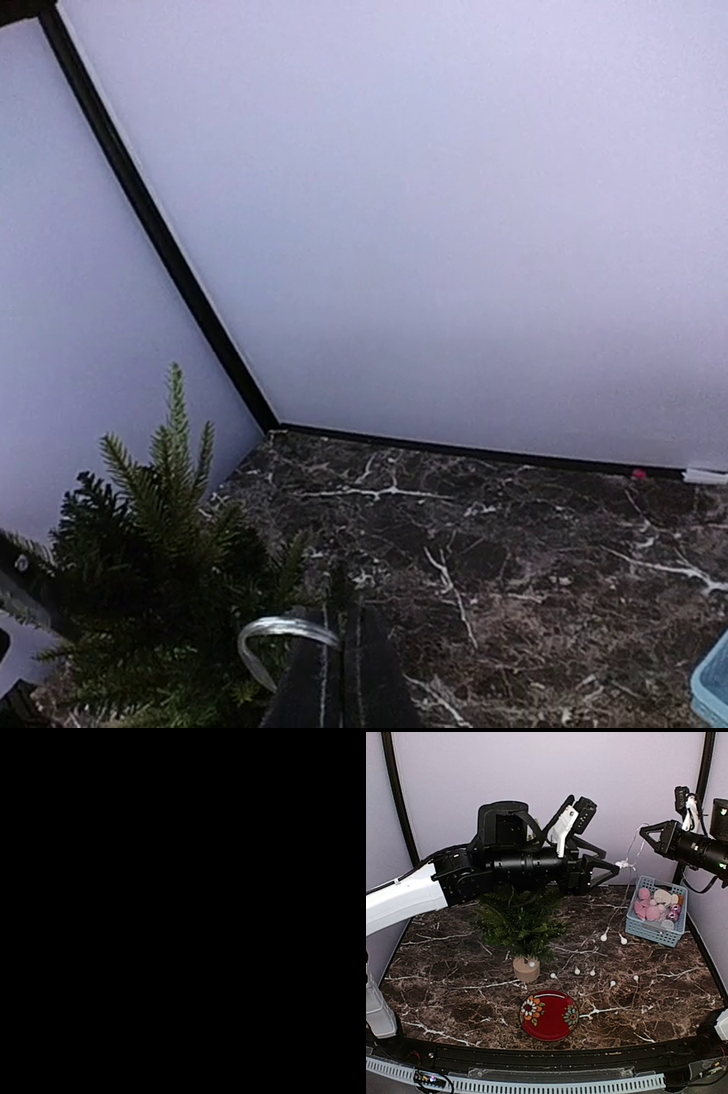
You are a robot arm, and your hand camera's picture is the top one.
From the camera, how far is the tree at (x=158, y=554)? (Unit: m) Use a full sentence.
The z-distance from the camera to the tree at (x=158, y=554) is 0.285 m.
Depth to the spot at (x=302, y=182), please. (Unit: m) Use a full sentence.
From where the picture was taken, the spot at (x=302, y=182) is about 0.656 m away.
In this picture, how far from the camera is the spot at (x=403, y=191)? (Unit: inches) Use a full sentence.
The depth of the spot at (x=403, y=191) is 23.1 in.
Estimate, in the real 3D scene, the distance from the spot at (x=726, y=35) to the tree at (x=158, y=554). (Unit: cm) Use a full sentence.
Taking depth into account, the spot at (x=726, y=35) and the tree at (x=158, y=554) are 58.3 cm apart.
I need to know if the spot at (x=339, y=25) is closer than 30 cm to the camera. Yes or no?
no
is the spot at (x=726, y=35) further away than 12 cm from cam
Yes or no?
yes
